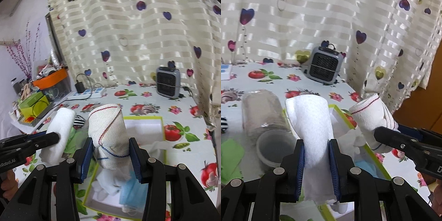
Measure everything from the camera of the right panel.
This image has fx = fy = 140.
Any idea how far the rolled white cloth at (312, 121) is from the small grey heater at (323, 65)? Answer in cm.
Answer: 42.5 centimetres.
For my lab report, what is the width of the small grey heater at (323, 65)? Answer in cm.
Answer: 12.1 centimetres.
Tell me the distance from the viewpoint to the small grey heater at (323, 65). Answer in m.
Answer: 0.511 metres.
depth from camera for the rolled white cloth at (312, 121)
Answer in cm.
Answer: 12.1 centimetres.
